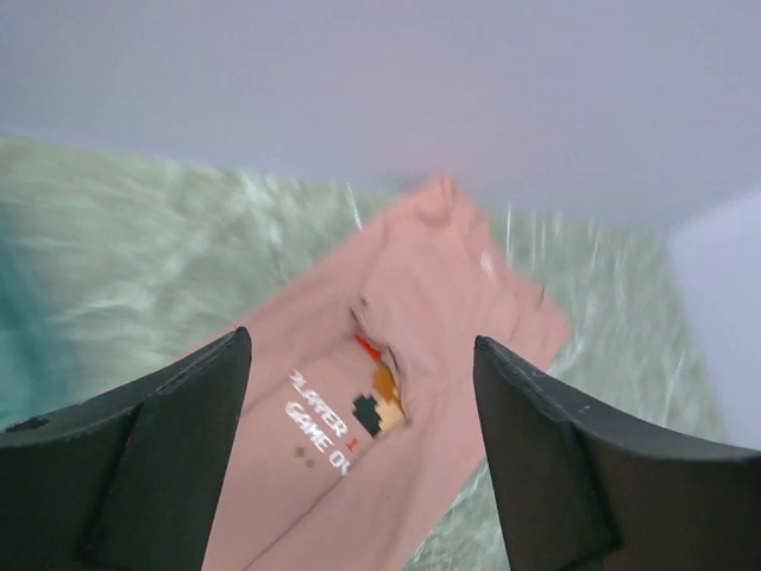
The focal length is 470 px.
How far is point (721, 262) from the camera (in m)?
0.729
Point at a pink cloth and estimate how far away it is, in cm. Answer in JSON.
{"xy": [324, 494], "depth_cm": 42.2}
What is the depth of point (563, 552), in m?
0.079
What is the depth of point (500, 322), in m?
0.579
